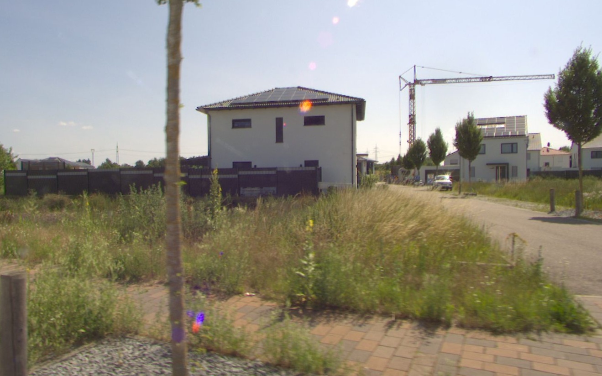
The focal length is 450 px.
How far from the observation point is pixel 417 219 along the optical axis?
8039 millimetres

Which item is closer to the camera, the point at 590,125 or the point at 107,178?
the point at 590,125

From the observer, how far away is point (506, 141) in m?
61.0

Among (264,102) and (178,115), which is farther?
(264,102)

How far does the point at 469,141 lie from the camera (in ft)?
114

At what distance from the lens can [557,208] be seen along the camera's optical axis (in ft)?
69.1

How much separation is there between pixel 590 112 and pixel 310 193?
13447 mm

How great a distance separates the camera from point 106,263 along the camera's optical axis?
258 inches

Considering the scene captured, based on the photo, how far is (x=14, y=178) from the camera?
3104 centimetres

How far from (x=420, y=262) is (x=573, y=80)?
1495 centimetres

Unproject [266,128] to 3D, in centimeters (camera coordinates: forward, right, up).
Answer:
(3207, -254, 412)

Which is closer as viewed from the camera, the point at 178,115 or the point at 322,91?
the point at 178,115

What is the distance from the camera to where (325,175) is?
31642 mm

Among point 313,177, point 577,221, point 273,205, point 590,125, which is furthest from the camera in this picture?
point 313,177

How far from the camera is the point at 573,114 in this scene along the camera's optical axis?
17588mm

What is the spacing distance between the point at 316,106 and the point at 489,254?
25.7 metres

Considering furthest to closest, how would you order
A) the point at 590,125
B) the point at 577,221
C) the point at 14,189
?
the point at 14,189 → the point at 590,125 → the point at 577,221

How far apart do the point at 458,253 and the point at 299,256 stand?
2.24 meters

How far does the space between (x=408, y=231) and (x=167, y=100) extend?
4757 mm

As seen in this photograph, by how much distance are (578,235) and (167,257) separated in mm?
9887

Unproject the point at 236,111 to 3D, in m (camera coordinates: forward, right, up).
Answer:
(32.32, -4.77, 5.37)

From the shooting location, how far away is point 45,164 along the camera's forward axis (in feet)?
103

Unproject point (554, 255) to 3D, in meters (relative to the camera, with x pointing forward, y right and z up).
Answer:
(8.21, 4.27, -1.11)
